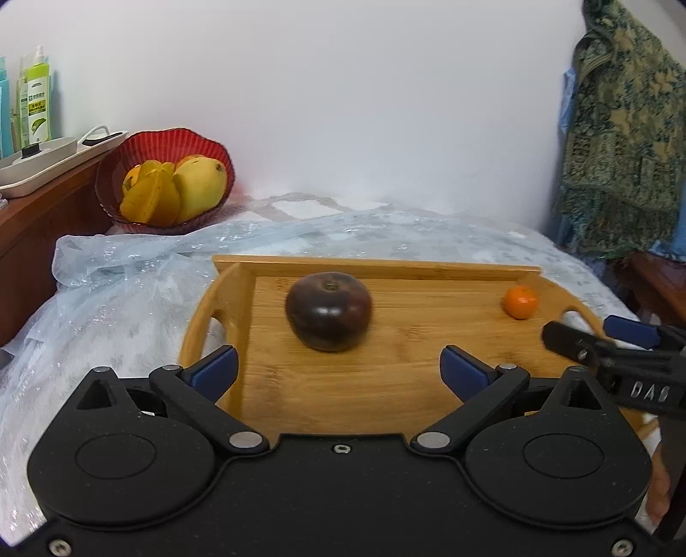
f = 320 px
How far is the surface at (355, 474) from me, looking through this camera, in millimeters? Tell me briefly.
From the viewpoint of this photo, the surface at (355, 474) is 51 mm away.
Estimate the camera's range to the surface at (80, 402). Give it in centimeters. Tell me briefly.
The estimated depth of the surface at (80, 402) from the camera is 6.1 cm.
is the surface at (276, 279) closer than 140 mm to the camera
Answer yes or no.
No.
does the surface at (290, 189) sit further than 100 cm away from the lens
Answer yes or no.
No.
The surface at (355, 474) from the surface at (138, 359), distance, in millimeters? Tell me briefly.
The distance of the surface at (355, 474) from the surface at (138, 359) is about 223 mm.
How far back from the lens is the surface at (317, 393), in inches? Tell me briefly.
The surface at (317, 393) appears at a camera distance of 7.9 in.
